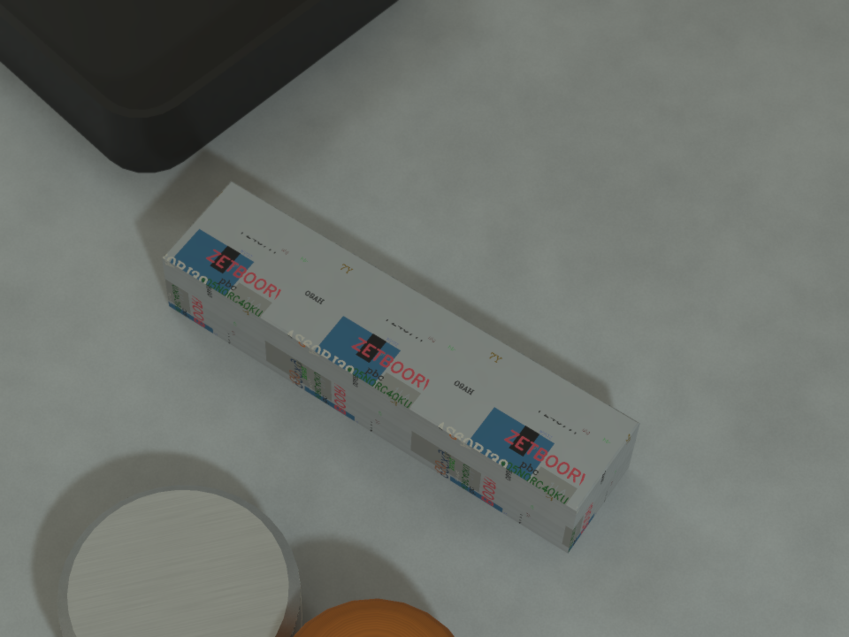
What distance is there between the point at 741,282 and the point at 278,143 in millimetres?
201

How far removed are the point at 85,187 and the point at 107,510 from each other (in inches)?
6.59

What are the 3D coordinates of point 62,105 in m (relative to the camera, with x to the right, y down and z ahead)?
(-0.151, -0.089, 0.852)

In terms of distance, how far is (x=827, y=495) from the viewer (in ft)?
2.557

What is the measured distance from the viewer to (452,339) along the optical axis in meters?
0.767

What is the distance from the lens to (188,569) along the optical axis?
71.8 cm

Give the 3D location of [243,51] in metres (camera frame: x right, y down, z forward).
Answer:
(-0.074, -0.109, 0.834)

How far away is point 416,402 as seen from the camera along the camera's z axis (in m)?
0.753

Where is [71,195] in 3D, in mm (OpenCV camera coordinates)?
(-145, -50, 841)

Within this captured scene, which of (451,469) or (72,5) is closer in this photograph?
(451,469)

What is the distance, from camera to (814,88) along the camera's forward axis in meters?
0.881

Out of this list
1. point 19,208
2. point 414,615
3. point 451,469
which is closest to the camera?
point 414,615

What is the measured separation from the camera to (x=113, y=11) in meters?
0.887

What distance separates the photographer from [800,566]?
76.4cm

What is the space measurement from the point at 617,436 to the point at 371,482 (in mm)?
97

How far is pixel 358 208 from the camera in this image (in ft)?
2.761

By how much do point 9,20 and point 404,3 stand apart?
0.567ft

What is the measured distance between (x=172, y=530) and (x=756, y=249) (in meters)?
0.271

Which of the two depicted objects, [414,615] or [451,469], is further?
[451,469]

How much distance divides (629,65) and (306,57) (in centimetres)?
13.9

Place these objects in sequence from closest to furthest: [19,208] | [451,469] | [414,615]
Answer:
[414,615] < [451,469] < [19,208]

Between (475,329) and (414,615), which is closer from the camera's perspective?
(414,615)

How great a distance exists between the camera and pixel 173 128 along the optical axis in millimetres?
829
